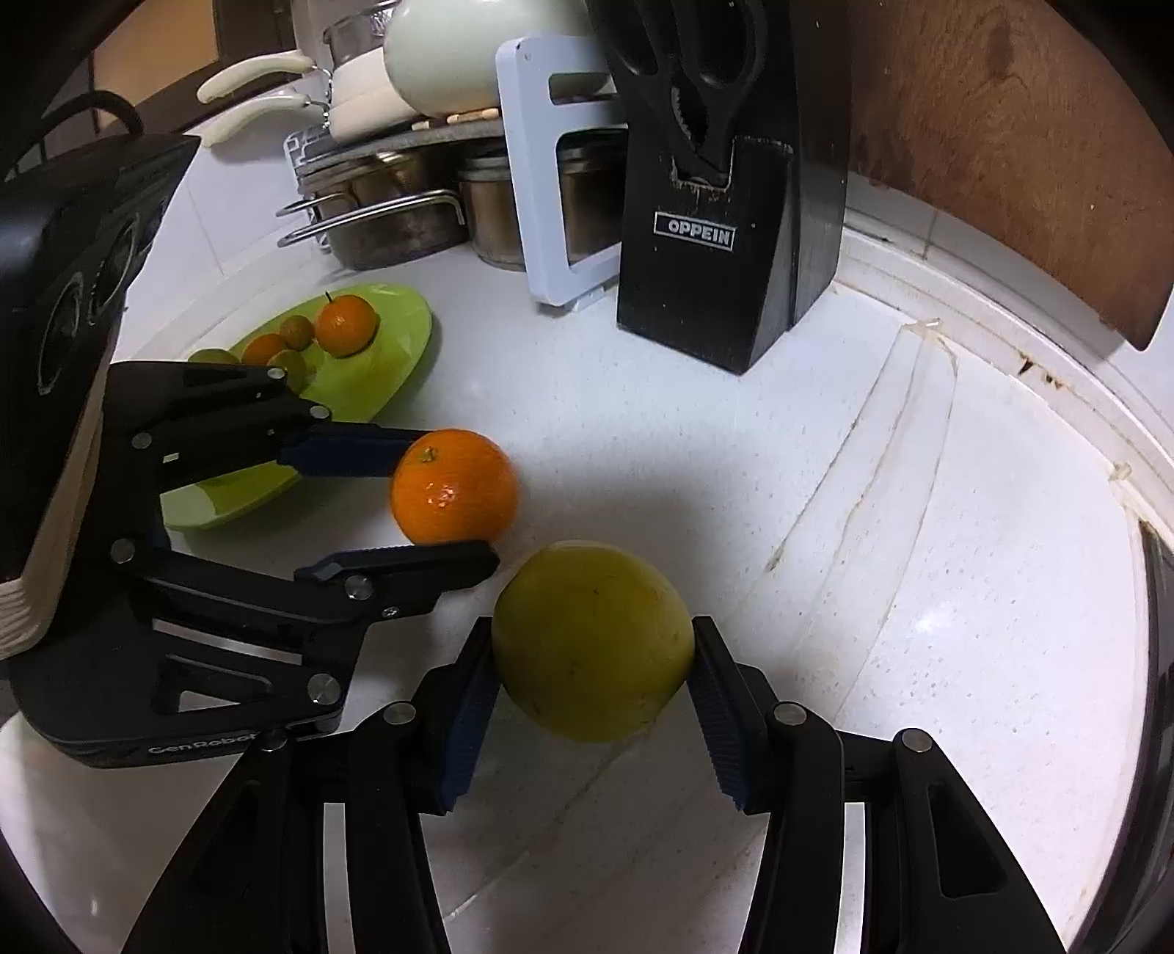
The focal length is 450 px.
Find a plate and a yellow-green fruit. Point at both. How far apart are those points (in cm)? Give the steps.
Plate: at (397, 353), depth ≈ 22.2 cm
Yellow-green fruit: at (593, 639), depth ≈ 8.7 cm
Offset across the image ≈ 15.4 cm
Depth offset = 22.2 - 8.7 = 13.5 cm
Total distance = √(offset across the image² + depth offset²) = √(15.4² + 13.5²) = 20.5 cm
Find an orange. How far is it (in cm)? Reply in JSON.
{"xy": [456, 496], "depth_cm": 12.4}
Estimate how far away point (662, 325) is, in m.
0.222
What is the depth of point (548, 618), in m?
0.090
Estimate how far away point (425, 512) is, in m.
0.124
